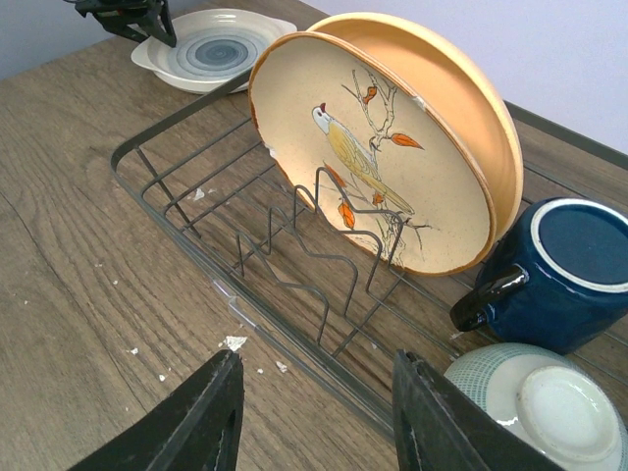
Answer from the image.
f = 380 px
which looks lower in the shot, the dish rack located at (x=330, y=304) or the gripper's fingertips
In the shot, the gripper's fingertips appear lower than the dish rack located at (x=330, y=304).

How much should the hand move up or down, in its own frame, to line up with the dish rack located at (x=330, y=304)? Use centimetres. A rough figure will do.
You'd move 12 cm down.

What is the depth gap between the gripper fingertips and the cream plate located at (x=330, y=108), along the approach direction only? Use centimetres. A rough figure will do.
19 cm or so.

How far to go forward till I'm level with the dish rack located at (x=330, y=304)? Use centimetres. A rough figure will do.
20 cm forward.

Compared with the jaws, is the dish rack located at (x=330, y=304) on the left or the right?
Should be right.

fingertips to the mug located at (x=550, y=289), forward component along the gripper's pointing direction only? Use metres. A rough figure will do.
Around 0.13 m forward.

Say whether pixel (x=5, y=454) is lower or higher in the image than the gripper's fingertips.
Pixel (x=5, y=454) is lower in the image.

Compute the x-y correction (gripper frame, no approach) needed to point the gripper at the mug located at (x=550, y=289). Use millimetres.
The gripper should go 142 mm to the right and 56 mm down.

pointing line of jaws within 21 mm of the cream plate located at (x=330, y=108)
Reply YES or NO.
NO

